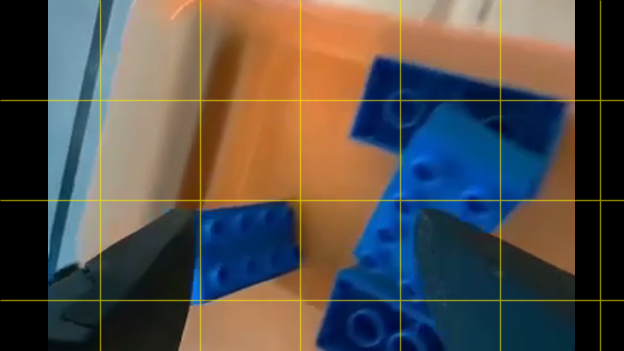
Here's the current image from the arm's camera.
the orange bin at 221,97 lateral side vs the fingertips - left
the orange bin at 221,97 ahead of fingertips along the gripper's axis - 5 inches
